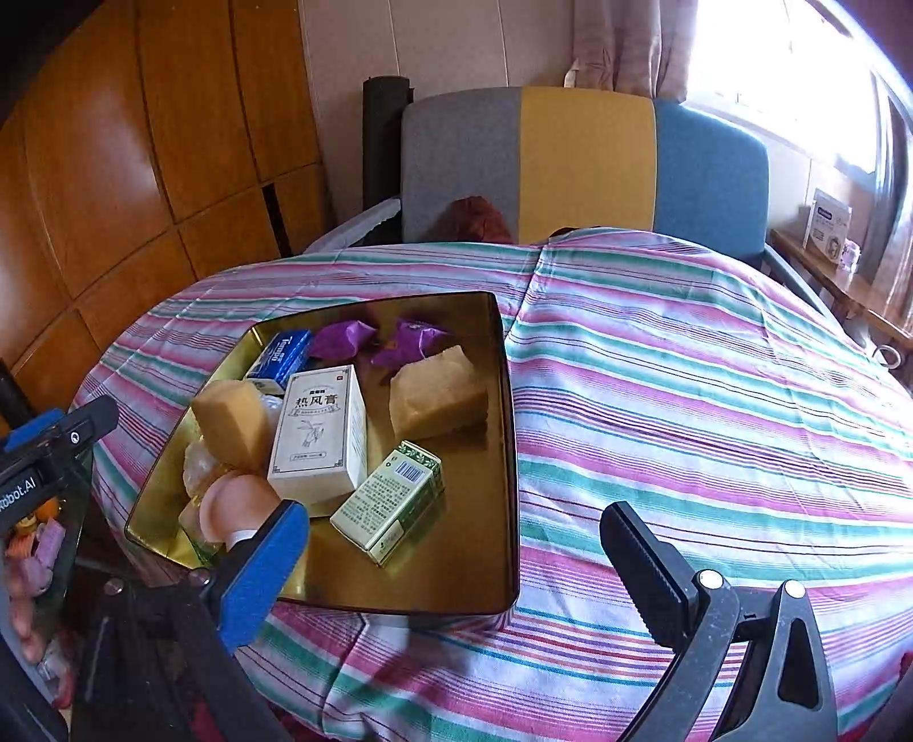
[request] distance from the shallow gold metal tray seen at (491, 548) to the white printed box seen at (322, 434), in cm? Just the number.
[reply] 12.4
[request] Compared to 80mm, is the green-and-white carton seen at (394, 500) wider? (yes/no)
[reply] no
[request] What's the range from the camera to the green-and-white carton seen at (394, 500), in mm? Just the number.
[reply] 192
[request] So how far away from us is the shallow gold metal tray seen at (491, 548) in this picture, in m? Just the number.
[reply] 0.201
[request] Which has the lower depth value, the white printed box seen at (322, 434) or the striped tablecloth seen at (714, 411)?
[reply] white printed box
